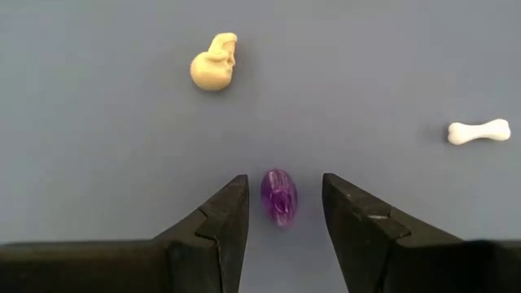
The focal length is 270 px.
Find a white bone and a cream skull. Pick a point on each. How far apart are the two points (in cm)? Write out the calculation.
White bone: at (478, 131), depth: about 11.2 cm
Cream skull: at (213, 63), depth: about 10.0 cm
Offset across the image: about 11.4 cm
Depth offset = 11.2 - 10.0 = 1.2 cm
Straight-line distance = sqrt(offset across the image^2 + depth offset^2) = sqrt(11.4^2 + 1.2^2) = 11.5 cm
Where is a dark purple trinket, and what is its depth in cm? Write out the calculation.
Location: (278, 196)
Opposite edges: (276, 168), (281, 227)
Apparent size = sqrt((281 - 276)^2 + (227 - 168)^2) = 59 px
True size: about 2.4 cm
Distance from the camera = focal length * true size / apparent size = 270 * 2.4 / 59 = 11.0 cm
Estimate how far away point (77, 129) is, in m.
0.107
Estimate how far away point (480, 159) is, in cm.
11.5
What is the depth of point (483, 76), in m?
0.117
